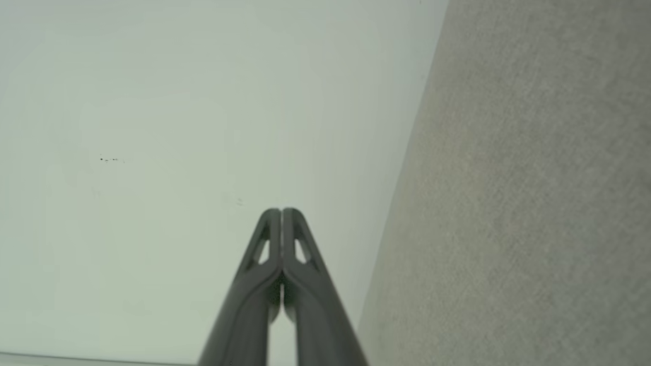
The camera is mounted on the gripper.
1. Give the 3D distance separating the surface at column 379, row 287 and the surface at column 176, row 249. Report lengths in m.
About 0.481 metres
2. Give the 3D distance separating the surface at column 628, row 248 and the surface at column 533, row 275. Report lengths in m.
About 0.053 metres
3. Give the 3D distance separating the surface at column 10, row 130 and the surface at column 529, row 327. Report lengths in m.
About 0.800 metres
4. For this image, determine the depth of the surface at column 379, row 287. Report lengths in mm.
About 478 millimetres
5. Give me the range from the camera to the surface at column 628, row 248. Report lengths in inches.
About 5.7 inches
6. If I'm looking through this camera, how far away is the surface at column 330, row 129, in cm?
About 62.2 centimetres
